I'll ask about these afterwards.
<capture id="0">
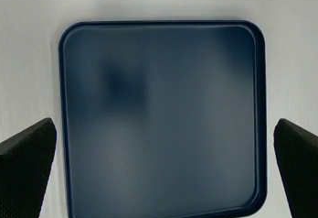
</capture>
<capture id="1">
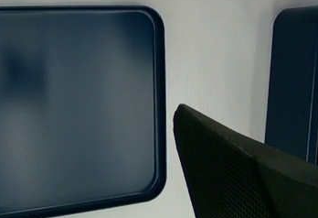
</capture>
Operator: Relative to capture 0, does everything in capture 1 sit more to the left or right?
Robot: Left.
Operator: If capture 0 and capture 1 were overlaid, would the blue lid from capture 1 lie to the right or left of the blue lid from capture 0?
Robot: Left.
